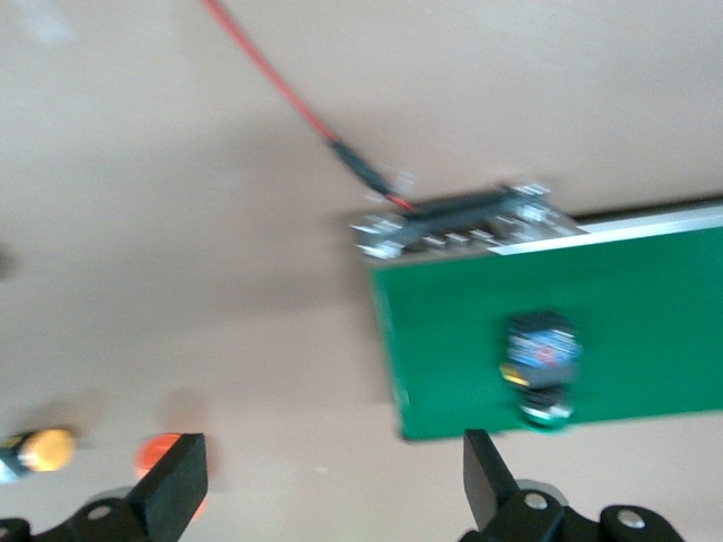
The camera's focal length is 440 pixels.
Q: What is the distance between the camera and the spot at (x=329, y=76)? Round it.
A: 29 cm
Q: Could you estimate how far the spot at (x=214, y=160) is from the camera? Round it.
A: 32 cm
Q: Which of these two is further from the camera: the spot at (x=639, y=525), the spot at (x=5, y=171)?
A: the spot at (x=5, y=171)
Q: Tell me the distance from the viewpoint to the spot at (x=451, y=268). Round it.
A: 27 cm
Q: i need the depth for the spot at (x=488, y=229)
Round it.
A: 28 cm
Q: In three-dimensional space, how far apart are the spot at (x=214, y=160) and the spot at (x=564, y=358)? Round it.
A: 28 cm
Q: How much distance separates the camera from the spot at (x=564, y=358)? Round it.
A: 29 cm
